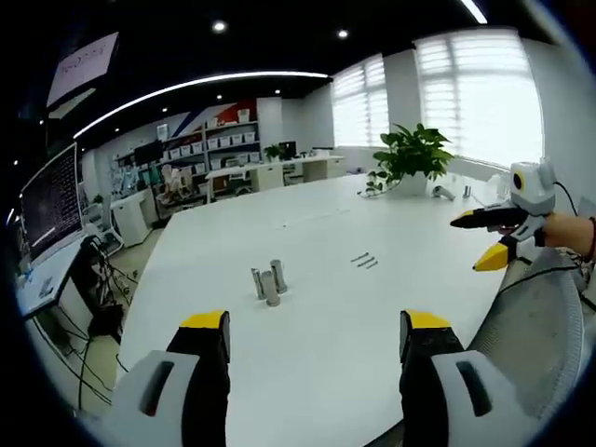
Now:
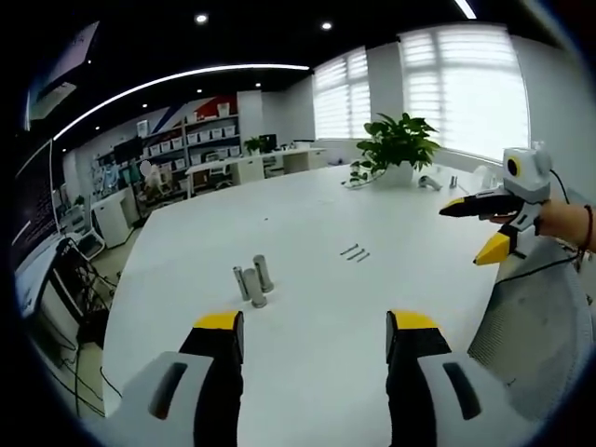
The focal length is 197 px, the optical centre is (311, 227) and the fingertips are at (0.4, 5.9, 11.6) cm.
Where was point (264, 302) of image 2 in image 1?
[278, 302]
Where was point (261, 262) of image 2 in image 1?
[277, 265]
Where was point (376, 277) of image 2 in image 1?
[384, 283]
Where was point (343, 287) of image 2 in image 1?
[352, 291]
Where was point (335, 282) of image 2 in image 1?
[345, 286]
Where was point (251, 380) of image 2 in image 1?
[263, 375]
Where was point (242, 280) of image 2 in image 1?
[259, 281]
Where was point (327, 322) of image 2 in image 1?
[335, 322]
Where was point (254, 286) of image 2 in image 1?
[270, 287]
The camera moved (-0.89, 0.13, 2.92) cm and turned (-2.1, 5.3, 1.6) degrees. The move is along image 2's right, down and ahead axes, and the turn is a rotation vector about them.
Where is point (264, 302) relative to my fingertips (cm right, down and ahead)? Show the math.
Match in image 1: (278, 302)
Lens distortion: small
Corrected for the turn = (278, 302) rotated by (2.1, -5.3, -1.6) degrees = (262, 296)
Disparity in y = 296 − 302 = -6 px, too small to triangulate
Depth ≈ 28.9 cm
Right of the camera ≈ -7.4 cm
Down from the camera ≈ 11.8 cm
Offset = (right, down, depth) − fingertips = (-7.4, 11.8, 28.9) − (0.4, 5.9, 11.6) = (-7.8, 5.9, 17.3) cm
Is that point where the fingertips would close? no
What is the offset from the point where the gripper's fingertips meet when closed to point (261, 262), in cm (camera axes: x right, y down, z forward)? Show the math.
Match in image 1: (277, 265)
Lens distortion: small
Corrected for the turn = (277, 265) rotated by (2.1, -5.3, -1.6) degrees = (259, 259)
Disparity in y = 259 − 262 = -3 px, too small to triangulate
Depth ≈ 29.5 cm
Right of the camera ≈ -7.8 cm
Down from the camera ≈ 5.4 cm
Offset = (right, down, depth) − fingertips = (-7.8, 5.4, 29.5) − (0.4, 5.9, 11.6) = (-8.2, -0.5, 17.9) cm
Is that point where the fingertips would close? no
